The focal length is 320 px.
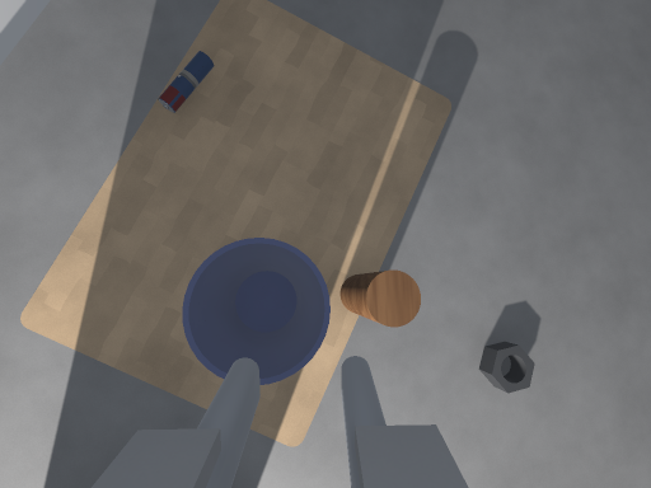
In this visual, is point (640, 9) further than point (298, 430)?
Yes

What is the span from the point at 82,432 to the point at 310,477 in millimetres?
161

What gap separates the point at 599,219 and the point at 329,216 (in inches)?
9.68

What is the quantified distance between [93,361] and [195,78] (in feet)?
0.719

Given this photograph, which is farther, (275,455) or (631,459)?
(631,459)

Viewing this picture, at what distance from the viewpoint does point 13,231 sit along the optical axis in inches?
9.06

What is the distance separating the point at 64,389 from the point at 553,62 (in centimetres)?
48.7

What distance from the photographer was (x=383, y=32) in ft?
0.945

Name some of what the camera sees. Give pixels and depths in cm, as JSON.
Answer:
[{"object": "battery", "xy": [186, 81], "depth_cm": 24.5}, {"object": "cylinder", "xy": [383, 296], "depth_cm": 17.6}, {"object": "nut", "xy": [516, 369], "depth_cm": 25.8}, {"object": "cup", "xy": [257, 309], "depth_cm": 24.1}]

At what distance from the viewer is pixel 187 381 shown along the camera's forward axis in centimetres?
23.2

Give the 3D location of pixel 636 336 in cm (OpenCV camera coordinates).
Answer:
(27.1, 8.0, 28.4)

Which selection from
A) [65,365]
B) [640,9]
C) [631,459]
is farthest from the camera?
[640,9]

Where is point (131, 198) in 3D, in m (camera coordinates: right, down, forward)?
(-0.145, -0.034, 0.243)

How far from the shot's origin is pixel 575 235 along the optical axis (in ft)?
0.945

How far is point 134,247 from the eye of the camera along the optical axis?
0.239 meters

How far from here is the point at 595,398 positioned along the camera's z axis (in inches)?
10.70

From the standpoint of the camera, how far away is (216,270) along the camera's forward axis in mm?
178

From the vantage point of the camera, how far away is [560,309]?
0.910 feet
